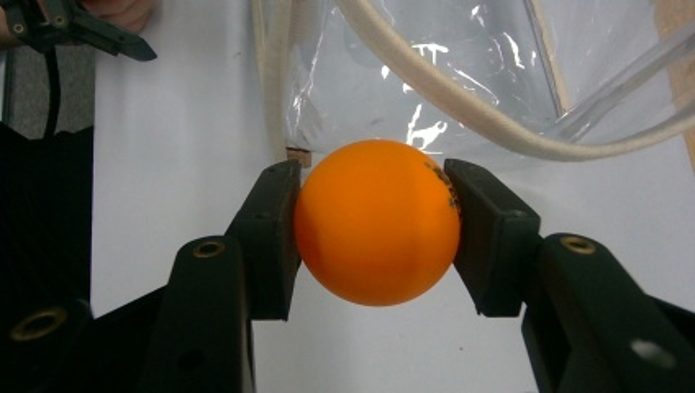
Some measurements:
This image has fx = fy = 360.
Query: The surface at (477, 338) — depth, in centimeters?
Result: 27.2
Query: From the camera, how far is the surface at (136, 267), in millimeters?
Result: 293
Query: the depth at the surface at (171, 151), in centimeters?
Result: 30.8
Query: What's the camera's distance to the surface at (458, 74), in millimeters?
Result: 308
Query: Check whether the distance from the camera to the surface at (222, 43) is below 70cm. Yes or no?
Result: yes
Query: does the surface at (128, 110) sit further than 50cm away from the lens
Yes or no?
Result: no
